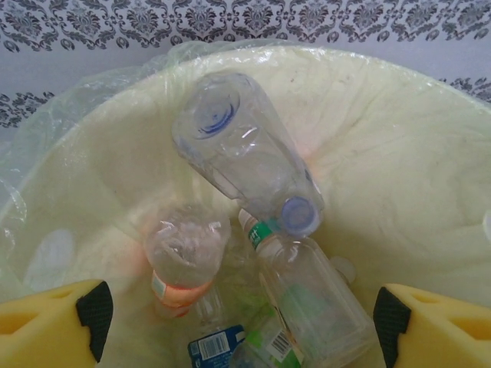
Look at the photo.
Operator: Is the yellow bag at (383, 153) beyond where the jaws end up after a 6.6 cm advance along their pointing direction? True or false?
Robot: true
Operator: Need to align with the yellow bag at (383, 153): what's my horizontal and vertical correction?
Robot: 9.6 cm right, 0.3 cm up
